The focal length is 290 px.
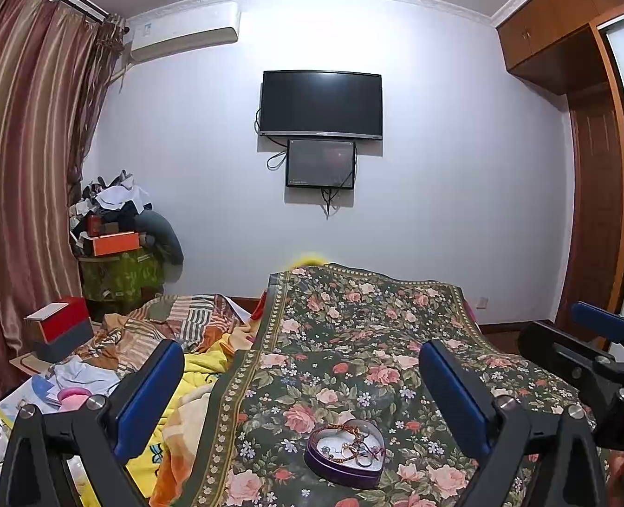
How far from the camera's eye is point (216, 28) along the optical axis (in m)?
1.365

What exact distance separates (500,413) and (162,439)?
1.658 ft

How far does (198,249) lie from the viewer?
1782 mm

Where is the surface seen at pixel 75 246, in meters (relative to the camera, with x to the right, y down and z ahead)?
(-1.416, -0.054, 1.277)

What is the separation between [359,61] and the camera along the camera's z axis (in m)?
1.534

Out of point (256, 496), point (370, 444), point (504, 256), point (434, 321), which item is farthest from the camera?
point (504, 256)

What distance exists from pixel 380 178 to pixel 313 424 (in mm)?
1553

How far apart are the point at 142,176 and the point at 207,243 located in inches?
27.60

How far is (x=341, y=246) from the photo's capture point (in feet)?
5.790

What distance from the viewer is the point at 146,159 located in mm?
1668

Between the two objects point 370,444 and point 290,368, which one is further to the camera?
point 290,368

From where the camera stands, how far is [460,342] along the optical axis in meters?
0.775

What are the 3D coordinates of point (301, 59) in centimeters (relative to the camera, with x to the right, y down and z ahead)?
(-5.9, -126.3, 154.1)

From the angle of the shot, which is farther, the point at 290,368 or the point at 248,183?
the point at 248,183

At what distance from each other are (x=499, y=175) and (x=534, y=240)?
1.959 feet

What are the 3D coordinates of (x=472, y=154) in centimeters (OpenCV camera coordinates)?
(108.6, -67.2, 162.0)

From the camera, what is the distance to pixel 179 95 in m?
1.595

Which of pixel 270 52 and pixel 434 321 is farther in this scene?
pixel 270 52

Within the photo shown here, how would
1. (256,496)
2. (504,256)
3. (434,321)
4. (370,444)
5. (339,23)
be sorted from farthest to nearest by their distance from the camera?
(504,256) → (339,23) → (434,321) → (370,444) → (256,496)

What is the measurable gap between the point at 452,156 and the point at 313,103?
0.949 metres

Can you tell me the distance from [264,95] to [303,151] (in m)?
0.441

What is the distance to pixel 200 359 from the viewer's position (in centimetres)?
56.3

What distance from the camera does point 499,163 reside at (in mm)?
1619
